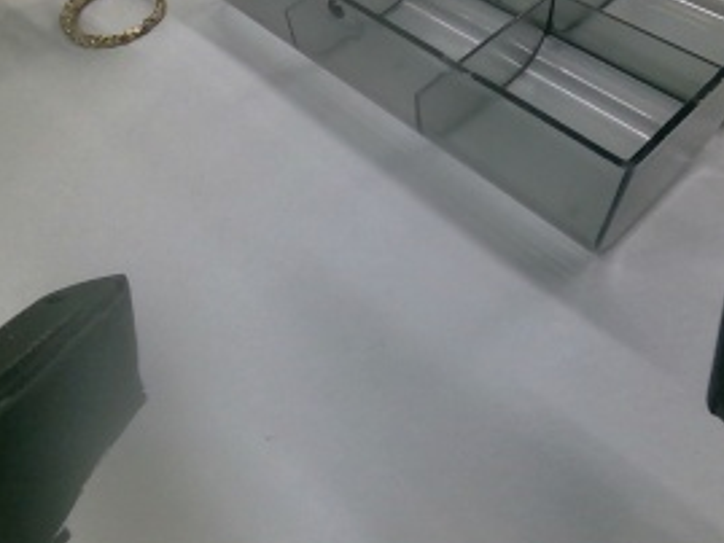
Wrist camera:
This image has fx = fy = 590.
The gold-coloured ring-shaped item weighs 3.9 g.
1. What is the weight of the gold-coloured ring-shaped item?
The gold-coloured ring-shaped item weighs 3.9 g.
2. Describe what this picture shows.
A clear divided tray and a gold-coloured ring-shaped item sit on a white surface, with dark gripper fingers at the left and right edges.
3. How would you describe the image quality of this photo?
Dim, soft and slightly blurry.
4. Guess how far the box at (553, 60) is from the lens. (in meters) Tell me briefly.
About 0.192 m from the camera.
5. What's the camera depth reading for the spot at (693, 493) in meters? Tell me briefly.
About 0.125 m.
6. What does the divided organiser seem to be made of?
It seems to be made of clear plastic.
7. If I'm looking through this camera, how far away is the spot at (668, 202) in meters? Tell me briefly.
0.161 m from the camera.
